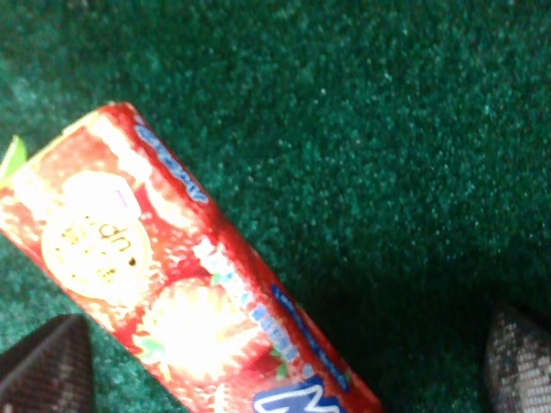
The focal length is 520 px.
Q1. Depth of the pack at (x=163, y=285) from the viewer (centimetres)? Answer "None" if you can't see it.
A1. About 9 cm.

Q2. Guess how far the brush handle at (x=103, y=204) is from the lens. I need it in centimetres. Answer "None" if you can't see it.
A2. None

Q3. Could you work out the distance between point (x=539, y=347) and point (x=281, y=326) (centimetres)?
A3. About 5 cm.

